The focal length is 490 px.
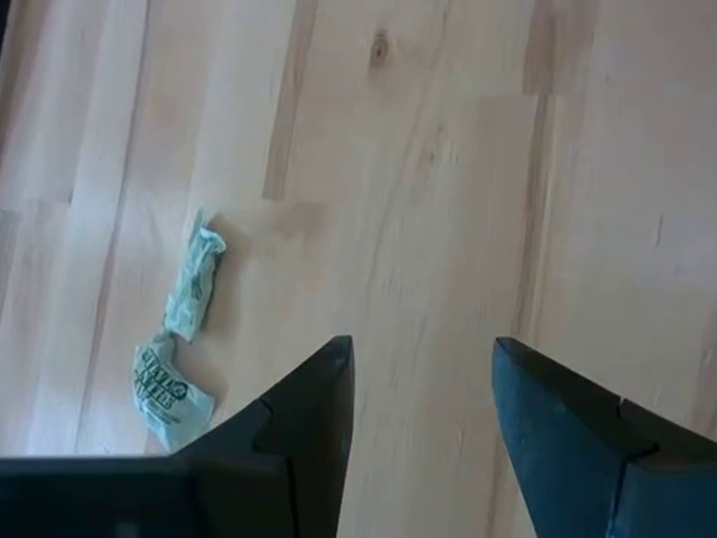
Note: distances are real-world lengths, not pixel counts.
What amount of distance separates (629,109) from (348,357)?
13.5cm

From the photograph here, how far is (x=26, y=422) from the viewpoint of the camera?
0.869 ft

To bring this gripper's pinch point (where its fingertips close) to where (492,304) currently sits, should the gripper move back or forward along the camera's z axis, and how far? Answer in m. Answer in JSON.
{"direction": "forward", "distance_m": 0.062}

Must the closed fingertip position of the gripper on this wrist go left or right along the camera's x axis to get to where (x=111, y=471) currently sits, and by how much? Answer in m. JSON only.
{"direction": "left", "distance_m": 0.033}

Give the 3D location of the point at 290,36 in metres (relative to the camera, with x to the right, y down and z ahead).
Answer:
(-0.031, -0.107, 0.225)

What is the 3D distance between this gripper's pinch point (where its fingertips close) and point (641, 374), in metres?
0.086

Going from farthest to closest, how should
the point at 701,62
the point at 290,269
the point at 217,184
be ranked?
the point at 217,184
the point at 290,269
the point at 701,62

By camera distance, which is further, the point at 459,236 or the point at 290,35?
the point at 290,35

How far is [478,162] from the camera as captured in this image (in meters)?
0.180

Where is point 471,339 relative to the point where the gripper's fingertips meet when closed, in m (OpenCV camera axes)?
(0.026, 0.005, 0.064)

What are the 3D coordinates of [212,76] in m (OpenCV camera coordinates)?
(-0.071, -0.095, 0.242)

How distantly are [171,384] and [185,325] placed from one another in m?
0.028

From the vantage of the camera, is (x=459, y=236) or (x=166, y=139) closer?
(x=459, y=236)

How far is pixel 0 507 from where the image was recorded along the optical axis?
0.036 meters

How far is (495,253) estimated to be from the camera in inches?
6.82

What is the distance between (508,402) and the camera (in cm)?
9.3

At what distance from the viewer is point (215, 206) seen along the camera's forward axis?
230 mm

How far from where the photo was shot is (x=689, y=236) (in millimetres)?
148

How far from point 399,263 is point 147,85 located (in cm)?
17.4

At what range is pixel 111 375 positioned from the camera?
9.59 inches

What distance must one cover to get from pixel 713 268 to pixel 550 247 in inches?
1.92

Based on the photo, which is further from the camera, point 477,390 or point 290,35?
point 290,35

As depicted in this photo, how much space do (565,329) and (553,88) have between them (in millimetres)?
86

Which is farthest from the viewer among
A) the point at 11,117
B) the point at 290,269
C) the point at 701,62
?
the point at 11,117

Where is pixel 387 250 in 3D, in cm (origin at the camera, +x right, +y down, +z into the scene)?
(1.2, -0.7, 19.1)

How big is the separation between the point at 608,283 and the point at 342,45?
0.484 feet

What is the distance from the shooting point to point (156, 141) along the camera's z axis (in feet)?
0.828
